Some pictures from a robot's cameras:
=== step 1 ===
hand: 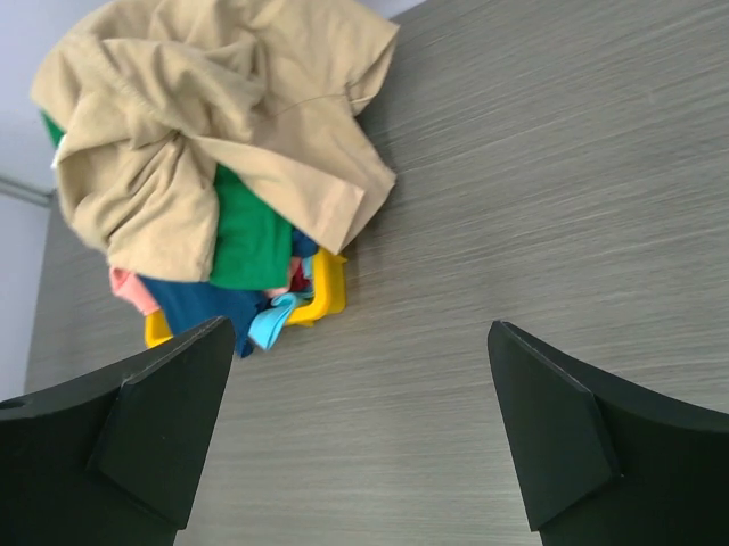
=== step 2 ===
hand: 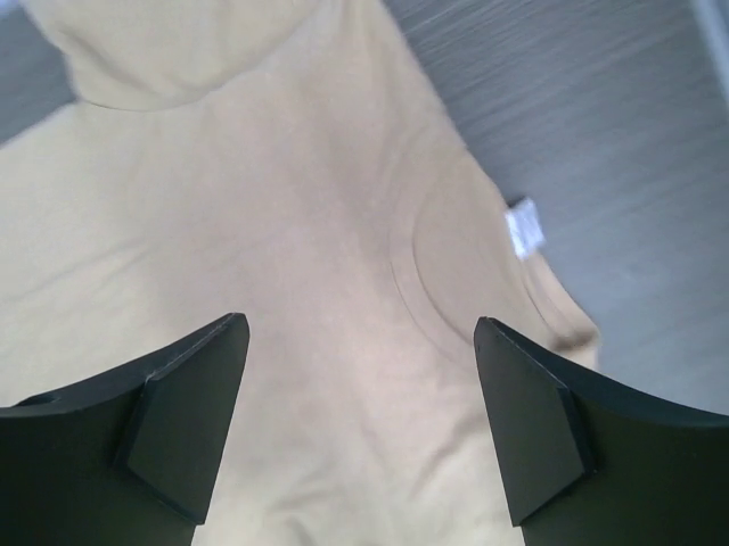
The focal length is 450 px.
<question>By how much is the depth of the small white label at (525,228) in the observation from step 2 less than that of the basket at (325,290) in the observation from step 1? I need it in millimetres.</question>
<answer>94</answer>
